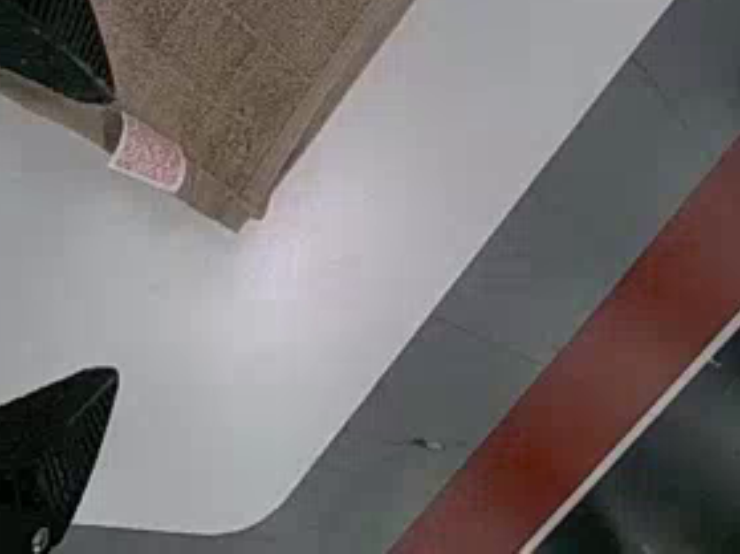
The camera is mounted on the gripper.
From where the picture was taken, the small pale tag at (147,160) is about 20 centimetres away.
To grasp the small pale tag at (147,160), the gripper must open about 2 centimetres.
